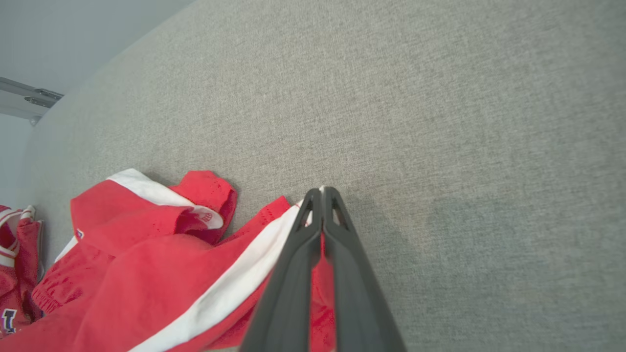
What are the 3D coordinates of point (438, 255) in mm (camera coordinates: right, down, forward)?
(69, 44, 131)

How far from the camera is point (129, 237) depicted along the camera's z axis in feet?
0.483

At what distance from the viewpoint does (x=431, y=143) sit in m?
0.139

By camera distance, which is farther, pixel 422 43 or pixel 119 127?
pixel 119 127

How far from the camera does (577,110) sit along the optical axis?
0.115 m

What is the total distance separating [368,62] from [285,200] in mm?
108

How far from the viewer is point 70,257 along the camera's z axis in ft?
0.769

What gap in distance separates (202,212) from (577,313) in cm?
20.9

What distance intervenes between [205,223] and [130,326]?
0.223 feet

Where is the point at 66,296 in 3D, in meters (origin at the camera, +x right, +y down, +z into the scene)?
(-0.243, 0.119, 0.224)

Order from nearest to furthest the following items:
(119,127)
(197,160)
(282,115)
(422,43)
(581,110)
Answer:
(581,110)
(422,43)
(282,115)
(197,160)
(119,127)

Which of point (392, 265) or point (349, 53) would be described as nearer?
point (392, 265)

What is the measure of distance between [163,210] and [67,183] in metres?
0.269

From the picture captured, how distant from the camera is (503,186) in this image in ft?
0.405

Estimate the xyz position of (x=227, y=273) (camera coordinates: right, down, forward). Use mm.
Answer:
(-43, 49, 119)

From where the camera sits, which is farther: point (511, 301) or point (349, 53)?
point (349, 53)

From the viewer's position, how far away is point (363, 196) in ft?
0.490

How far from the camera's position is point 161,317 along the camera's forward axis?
125 millimetres

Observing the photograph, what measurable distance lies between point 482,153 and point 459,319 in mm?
89

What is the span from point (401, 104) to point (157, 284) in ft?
0.569

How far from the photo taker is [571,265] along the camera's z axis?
0.109m

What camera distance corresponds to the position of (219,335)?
0.392 ft

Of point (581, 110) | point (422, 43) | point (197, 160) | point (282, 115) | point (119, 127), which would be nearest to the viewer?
point (581, 110)
